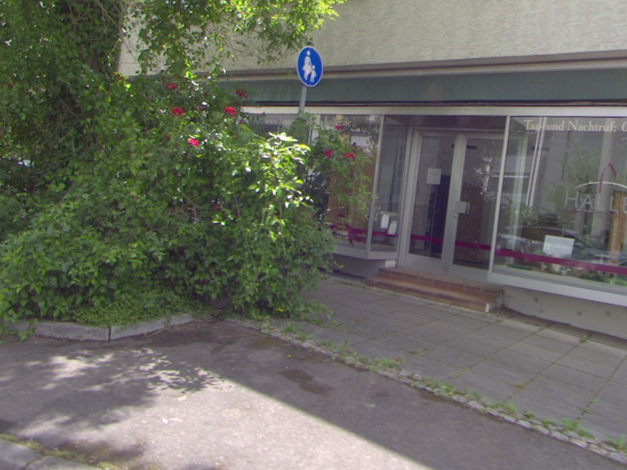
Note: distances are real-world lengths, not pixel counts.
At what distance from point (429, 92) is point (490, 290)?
289 centimetres

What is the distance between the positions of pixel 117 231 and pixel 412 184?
5092mm

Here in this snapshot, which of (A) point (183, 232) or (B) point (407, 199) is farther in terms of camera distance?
(B) point (407, 199)

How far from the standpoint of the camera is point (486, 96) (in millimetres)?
7123

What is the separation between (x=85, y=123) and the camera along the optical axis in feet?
20.2

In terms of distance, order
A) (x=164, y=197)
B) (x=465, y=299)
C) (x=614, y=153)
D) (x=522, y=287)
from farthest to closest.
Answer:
(x=614, y=153) → (x=465, y=299) → (x=522, y=287) → (x=164, y=197)

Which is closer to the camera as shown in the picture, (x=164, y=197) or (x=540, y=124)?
(x=164, y=197)

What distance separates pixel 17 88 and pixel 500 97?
5526mm

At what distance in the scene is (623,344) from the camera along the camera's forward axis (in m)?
6.32

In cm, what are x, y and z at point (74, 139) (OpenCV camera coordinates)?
(-252, -98, 606)

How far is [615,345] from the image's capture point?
618 centimetres

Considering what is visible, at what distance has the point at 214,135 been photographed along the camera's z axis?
5.48 metres

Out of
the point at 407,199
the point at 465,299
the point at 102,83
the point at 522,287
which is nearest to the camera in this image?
the point at 102,83

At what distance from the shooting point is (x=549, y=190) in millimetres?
11956

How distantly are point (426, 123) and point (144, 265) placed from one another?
536 centimetres

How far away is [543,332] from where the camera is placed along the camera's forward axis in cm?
642

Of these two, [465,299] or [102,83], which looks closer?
[102,83]

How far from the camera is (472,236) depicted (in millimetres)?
12649

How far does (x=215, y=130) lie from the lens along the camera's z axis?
18.6 ft

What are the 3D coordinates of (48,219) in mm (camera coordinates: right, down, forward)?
(-2270, -137, 4992)

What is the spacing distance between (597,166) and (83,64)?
1015 cm

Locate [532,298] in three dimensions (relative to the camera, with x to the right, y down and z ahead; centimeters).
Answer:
(308, 86, 732)

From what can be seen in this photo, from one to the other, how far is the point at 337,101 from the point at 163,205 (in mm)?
4192
